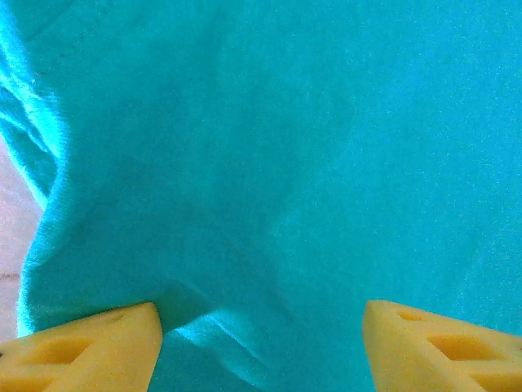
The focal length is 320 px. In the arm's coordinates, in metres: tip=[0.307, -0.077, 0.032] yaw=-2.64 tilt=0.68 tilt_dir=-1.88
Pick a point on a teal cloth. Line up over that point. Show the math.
Teal cloth: pixel (256, 167)
Going straight down, the gripper lands at: (241, 307)
Gap right in the image ≈ 0.005 m
Gap up in the image ≈ 0.044 m
Image right, in the arm's axes = (cos(yaw), sin(yaw)) = (cos(-2.64), sin(-2.64)) = (-0.877, -0.481)
Image up, in the arm's axes = (-sin(yaw), cos(yaw)) = (0.481, -0.877)
Move = gap right * image right + gap up * image up = 0.005 * (-0.877, -0.481) + 0.044 * (0.481, -0.877) = (0.017, -0.041) m
Goal = tip + move = (0.307, -0.077) + (0.017, -0.041) = (0.324, -0.118) m
Length of the move = sqrt(0.017^2 + (-0.041)^2) = 0.044 m
Lined up to begin with (within 0.02 m)? 0.044 >= 0.02, so no
